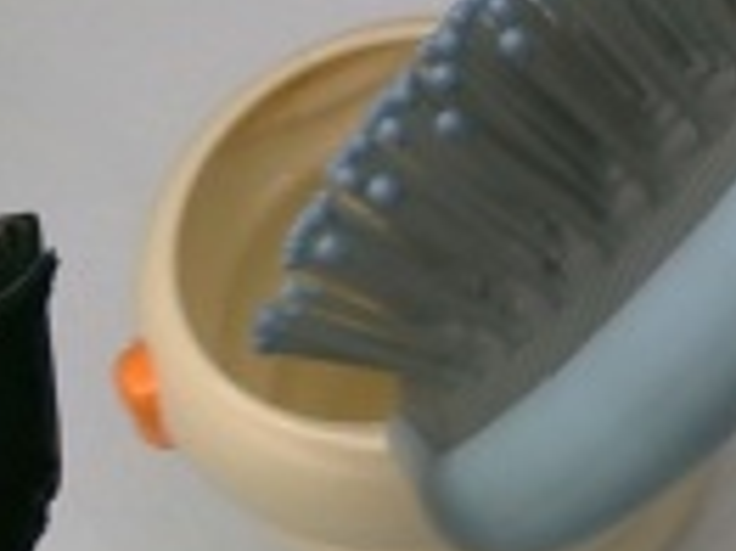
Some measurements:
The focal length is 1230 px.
nearer to lens (the surface at column 199, row 357 / the surface at column 502, row 458):
The surface at column 502, row 458
nearer to lens (the surface at column 620, row 548 / the surface at column 205, row 87):
The surface at column 620, row 548
distance from the surface at column 620, row 548 to the surface at column 92, row 278:
6.7 in
3D distance between the surface at column 693, row 283 and the surface at column 502, row 458:
0.8 in
the surface at column 205, row 148 depth (from camera):
9.0 in
straight-line distance the surface at column 199, row 357 to the surface at column 205, row 148:
1.7 in
